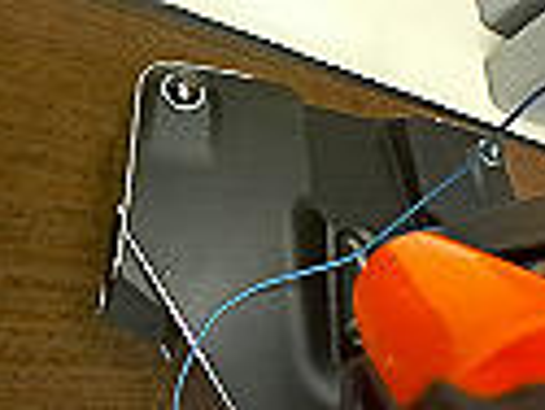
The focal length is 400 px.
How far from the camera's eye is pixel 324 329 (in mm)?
420

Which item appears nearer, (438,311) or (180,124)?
(438,311)

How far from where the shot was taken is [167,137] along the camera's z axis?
48.9 cm

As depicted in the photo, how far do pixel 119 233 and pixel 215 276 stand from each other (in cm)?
11.1

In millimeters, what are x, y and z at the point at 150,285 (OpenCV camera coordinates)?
(-126, 84, 425)

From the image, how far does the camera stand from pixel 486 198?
654 millimetres

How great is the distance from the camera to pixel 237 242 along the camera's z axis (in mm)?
458

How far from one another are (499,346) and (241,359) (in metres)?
0.346

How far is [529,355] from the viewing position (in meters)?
0.106

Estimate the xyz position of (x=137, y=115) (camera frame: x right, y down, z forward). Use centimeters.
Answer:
(-15.9, -10.6, 48.7)

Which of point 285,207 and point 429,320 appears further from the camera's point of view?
point 285,207

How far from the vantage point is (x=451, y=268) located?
0.128 metres

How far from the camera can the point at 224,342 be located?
1.332ft

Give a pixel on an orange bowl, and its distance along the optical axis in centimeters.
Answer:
(490, 320), 9.9 centimeters

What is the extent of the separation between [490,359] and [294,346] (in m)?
0.345

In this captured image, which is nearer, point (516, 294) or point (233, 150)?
point (516, 294)

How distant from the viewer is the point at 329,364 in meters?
0.408

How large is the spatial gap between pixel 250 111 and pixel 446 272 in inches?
17.83
